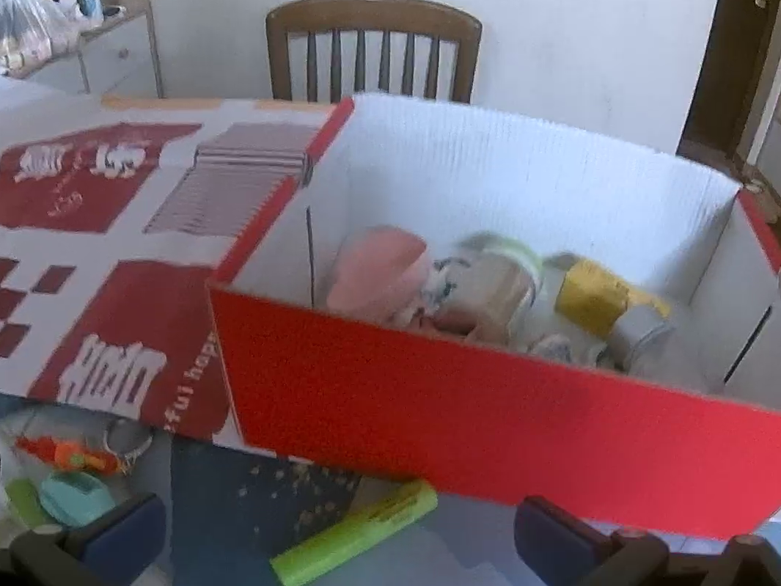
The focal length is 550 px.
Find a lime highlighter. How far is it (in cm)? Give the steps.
Location: (368, 525)
Endpoints: (278, 577), (434, 488)
Size in pixels = √((434 − 278)² + (577 − 488)²) = 180 px
True size ≈ 8.2 cm
Depth = focal length × true size / size in pixels = 550 × 8.2 / 180 = 25.1 cm
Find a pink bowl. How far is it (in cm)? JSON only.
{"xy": [380, 270], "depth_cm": 32.8}
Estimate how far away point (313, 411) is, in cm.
23.8
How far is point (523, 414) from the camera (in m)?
0.199
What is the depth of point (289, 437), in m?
0.262
